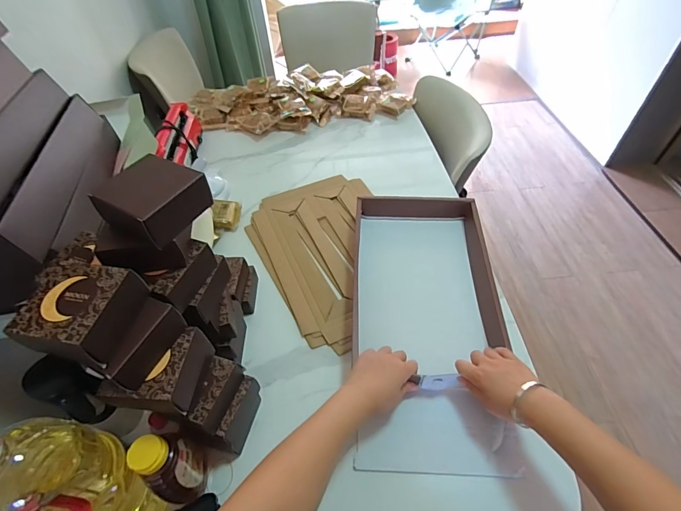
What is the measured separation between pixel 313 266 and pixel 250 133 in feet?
1.826

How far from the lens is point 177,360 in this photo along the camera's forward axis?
0.407 meters

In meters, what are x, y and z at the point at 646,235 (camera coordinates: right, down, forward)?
(1.409, -0.093, 1.675)

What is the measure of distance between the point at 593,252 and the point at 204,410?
1767 mm

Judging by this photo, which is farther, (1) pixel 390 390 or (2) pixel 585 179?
(2) pixel 585 179

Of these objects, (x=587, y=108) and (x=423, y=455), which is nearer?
(x=423, y=455)

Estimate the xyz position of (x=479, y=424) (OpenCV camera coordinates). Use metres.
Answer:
(0.207, 0.251, 0.541)

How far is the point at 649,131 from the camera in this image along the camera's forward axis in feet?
6.185

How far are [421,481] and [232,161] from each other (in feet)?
2.783

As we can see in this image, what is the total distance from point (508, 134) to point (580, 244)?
0.915 meters

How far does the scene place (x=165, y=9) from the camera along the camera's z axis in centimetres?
171.0

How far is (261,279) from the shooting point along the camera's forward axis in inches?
29.92

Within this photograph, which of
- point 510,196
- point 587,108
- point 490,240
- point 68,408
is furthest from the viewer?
point 587,108

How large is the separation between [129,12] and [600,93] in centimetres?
238.8

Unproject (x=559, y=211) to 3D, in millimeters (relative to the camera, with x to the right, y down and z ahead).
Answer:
(1108, -226, 1841)

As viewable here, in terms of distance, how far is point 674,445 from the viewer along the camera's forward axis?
1.135 meters

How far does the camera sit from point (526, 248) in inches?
65.91

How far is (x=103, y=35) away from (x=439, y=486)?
1.538m

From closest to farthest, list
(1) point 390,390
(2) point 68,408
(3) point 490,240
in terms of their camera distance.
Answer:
(2) point 68,408
(1) point 390,390
(3) point 490,240

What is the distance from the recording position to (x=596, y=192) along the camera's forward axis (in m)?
1.898

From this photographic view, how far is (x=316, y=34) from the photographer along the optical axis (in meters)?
1.634

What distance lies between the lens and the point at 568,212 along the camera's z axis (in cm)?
183.2

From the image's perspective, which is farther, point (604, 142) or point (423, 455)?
point (604, 142)
